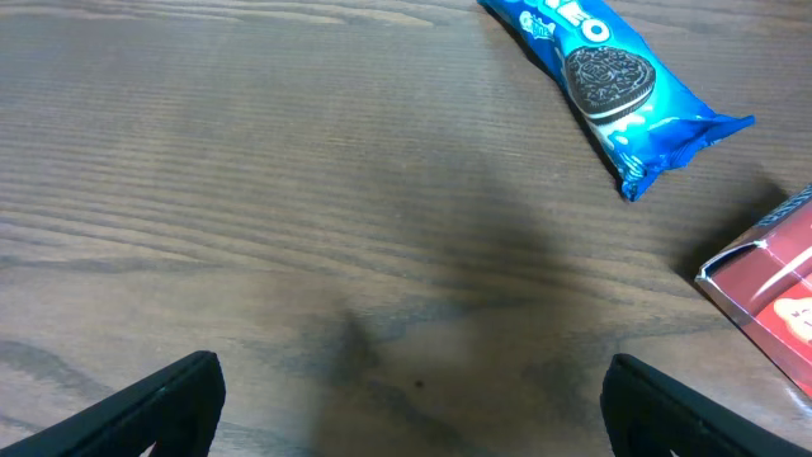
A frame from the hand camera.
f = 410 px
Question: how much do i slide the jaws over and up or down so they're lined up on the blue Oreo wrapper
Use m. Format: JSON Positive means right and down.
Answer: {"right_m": 0.109, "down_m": -0.034}

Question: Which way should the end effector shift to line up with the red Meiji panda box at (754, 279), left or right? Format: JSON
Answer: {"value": "right"}

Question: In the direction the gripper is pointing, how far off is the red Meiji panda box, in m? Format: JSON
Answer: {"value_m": 0.053}

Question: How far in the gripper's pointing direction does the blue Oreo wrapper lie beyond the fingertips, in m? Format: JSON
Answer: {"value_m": 0.113}

